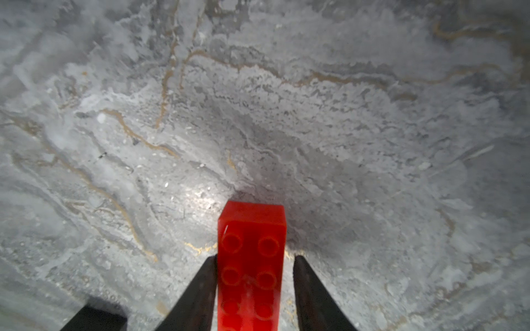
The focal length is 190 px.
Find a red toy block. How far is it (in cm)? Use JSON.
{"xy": [251, 224], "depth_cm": 8.2}
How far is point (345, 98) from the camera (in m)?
0.091
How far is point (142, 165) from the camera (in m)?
0.101
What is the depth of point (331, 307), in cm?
6.2
